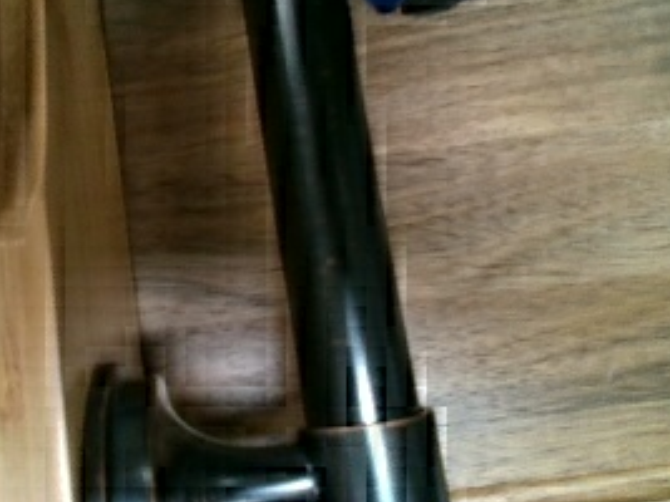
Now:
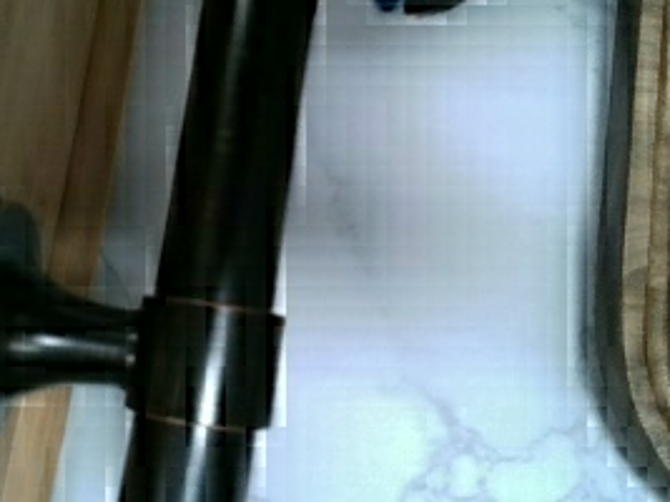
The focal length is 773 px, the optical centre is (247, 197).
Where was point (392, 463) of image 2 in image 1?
out of view
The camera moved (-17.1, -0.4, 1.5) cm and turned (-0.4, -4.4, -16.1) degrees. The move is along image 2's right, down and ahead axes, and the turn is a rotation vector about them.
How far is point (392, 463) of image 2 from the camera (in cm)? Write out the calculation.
In image 1: out of view, so can't triangulate
Depth ≈ 20.6 cm
